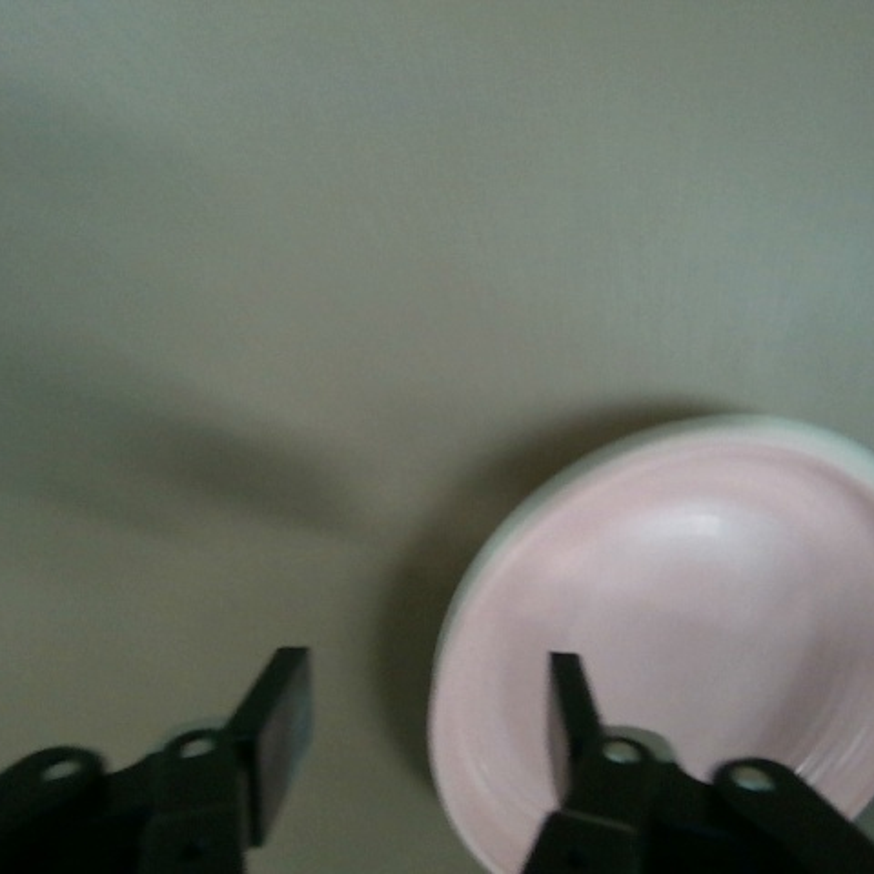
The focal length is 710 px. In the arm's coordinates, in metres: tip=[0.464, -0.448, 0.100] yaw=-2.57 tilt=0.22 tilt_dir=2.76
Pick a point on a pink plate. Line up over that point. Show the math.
Pink plate: at (740, 572)
Where the gripper would land: (409, 548)
Error right in the picture ≈ 0.119 m
Error up in the picture ≈ -0.011 m
Picture right, in the arm's axes = (cos(yaw), sin(yaw)) = (cos(-2.57), sin(-2.57)) = (-0.841, -0.541)
Picture up, in the arm's axes = (-sin(yaw), cos(yaw)) = (0.541, -0.841)
Move = error right · picture right + error up · picture up = 0.119 · (-0.841, -0.541) + (-0.011) · (0.541, -0.841) = (-0.106, -0.055) m
Goal = tip + move = (0.464, -0.448) + (-0.106, -0.055) = (0.358, -0.503) m
Length of the move = √((-0.106)² + (-0.055)²) = 0.119 m
Lined up before moving (within 0.02 m)? 0.119 ≥ 0.02, so no
